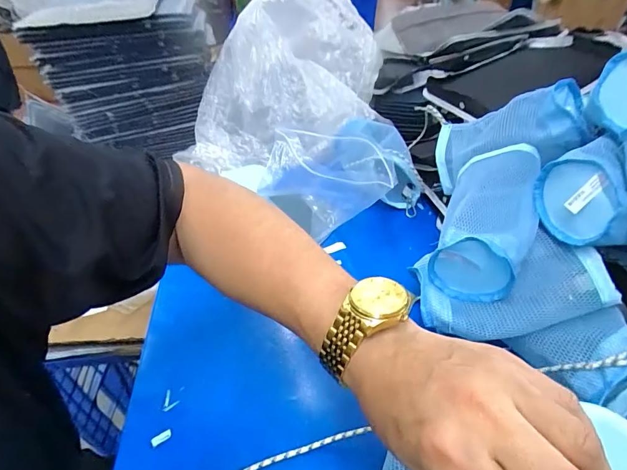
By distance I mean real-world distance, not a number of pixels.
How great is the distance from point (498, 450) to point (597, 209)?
1.038 ft

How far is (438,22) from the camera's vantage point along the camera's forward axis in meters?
1.11

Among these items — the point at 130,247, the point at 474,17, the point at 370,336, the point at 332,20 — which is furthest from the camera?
the point at 474,17

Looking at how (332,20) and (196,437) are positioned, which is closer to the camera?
(196,437)

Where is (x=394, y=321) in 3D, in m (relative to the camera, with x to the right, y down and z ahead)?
(0.049, 0.051, 0.222)

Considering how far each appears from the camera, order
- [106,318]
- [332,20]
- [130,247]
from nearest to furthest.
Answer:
[130,247] < [106,318] < [332,20]

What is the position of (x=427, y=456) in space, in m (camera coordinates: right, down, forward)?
(0.049, 0.094, 0.158)

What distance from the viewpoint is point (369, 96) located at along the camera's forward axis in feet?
2.94

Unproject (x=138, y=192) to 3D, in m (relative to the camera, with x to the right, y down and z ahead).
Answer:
(-0.124, -0.030, 0.288)

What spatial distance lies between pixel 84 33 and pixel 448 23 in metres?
0.94

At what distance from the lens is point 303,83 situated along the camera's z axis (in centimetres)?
79.8

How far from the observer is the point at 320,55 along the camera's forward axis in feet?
2.75

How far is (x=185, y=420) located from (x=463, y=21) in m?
1.21

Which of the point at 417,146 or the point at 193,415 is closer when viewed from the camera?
the point at 193,415

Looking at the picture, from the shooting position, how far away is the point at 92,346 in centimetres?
63.1

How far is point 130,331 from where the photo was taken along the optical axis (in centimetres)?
63.4

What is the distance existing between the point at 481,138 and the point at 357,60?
43.5cm

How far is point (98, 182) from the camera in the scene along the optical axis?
271mm

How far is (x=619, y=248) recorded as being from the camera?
1.427 ft

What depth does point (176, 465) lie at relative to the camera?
38.3cm

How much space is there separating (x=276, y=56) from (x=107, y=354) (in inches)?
25.05

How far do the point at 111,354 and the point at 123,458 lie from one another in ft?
0.96

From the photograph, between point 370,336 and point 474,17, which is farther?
point 474,17
